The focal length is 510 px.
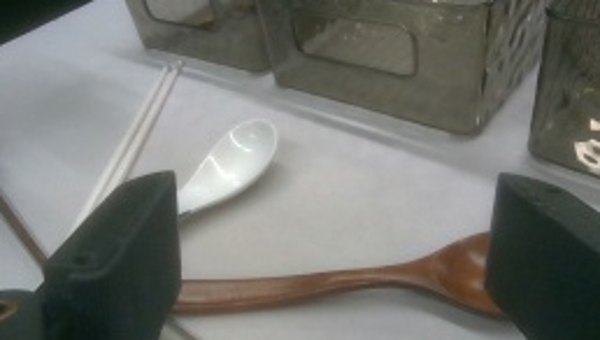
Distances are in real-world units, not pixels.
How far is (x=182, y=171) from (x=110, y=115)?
104 millimetres

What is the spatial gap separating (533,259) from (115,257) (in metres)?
0.068

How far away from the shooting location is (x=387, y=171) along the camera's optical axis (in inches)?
10.70

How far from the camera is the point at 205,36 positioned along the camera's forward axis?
15.20 inches

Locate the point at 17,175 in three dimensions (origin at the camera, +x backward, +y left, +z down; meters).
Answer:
(-0.328, 0.187, 0.004)

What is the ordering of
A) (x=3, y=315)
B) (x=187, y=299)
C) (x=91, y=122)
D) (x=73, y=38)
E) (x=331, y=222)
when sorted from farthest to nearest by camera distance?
(x=73, y=38) > (x=91, y=122) > (x=331, y=222) > (x=187, y=299) > (x=3, y=315)

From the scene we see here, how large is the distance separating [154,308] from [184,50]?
14.18 inches

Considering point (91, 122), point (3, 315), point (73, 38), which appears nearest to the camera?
point (3, 315)

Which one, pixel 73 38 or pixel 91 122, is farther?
pixel 73 38

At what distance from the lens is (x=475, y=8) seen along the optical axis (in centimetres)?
23.4

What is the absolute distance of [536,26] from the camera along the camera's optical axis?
0.971 ft

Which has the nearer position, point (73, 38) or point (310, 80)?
point (310, 80)

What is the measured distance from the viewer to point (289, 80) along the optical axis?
0.345 metres

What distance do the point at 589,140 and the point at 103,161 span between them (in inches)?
10.81

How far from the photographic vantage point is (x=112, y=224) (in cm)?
7.8

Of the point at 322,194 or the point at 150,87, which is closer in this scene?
the point at 322,194

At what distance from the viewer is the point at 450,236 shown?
9.11 inches

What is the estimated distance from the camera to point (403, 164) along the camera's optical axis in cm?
27.4

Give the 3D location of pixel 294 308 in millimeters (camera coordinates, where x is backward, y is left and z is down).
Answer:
(-214, 3, 59)

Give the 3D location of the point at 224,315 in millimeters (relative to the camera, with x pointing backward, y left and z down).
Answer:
(-217, 33, 63)

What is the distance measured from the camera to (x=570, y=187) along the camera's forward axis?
0.791 feet

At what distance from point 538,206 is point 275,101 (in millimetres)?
269

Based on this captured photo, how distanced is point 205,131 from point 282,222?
105 mm
